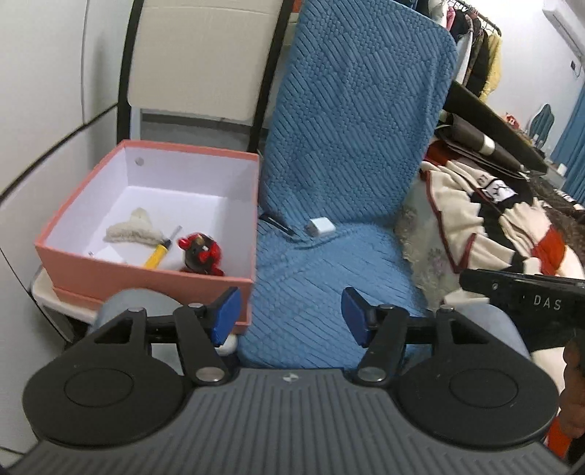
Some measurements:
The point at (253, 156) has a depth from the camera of 56.0 centimeters.
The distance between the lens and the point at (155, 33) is 41.1 centimeters.
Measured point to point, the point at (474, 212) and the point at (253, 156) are 48.4 centimeters apart.
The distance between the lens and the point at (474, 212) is 48.5 centimeters.
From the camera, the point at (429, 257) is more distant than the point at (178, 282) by 25.3 centimeters.
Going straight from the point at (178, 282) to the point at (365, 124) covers 47.6 centimeters.
